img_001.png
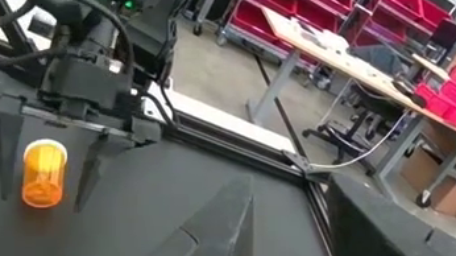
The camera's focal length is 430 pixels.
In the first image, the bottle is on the left.
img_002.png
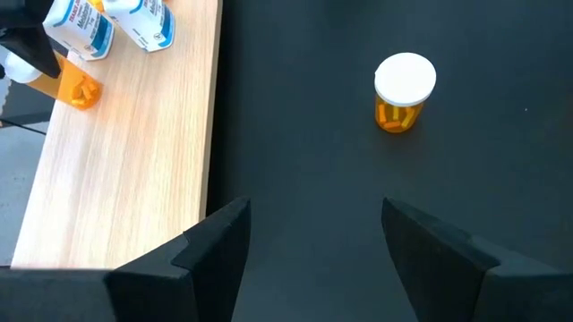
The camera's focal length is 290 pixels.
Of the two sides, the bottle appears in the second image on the left.
